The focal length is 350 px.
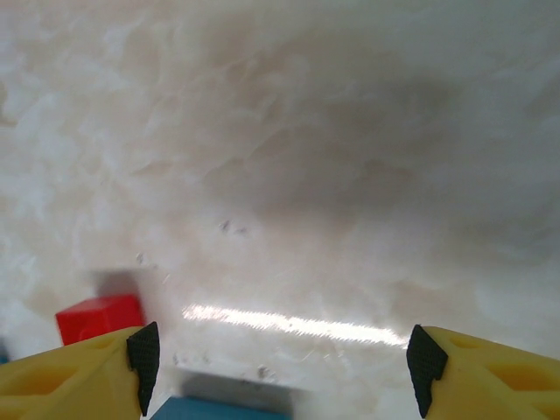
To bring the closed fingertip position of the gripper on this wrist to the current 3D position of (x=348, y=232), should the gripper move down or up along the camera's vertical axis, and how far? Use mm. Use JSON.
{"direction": "up", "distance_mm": 28}

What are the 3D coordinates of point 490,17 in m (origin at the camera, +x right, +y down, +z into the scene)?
(0.072, -0.068, 0.117)

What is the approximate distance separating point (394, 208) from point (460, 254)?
0.098ft

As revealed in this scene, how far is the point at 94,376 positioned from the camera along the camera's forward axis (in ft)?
0.212

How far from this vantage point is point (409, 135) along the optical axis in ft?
0.425

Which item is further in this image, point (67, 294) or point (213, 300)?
point (67, 294)

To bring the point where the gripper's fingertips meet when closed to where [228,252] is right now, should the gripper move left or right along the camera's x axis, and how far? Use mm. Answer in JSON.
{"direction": "left", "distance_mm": 24}

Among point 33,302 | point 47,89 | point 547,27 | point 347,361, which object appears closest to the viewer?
point 547,27

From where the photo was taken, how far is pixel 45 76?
17.5 cm

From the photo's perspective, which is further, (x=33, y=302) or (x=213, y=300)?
(x=33, y=302)

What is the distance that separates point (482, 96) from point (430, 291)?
75 mm

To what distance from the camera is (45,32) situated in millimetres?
171

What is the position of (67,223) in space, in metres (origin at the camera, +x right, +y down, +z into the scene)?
(-0.115, 0.005, 0.185)

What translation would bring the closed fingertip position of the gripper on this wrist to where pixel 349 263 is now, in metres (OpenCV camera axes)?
(0.028, -0.015, 0.050)

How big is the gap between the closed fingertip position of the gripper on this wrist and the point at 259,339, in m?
0.072

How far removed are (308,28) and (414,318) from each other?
123mm

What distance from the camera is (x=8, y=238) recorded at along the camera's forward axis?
7.86 inches

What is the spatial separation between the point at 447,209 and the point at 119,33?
6.45 inches

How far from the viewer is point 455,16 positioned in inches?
4.71

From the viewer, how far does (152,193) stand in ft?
0.546

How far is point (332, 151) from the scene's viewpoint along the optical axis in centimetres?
13.9

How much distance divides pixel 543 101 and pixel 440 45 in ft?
0.129

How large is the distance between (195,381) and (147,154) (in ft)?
0.383

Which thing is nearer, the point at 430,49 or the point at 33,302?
the point at 430,49

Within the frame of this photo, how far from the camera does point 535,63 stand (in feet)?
0.377

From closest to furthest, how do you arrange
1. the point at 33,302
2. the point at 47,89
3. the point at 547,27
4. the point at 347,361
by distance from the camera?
the point at 547,27, the point at 347,361, the point at 47,89, the point at 33,302

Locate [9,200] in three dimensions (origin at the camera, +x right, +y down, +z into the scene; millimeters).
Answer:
(-155, -7, 195)
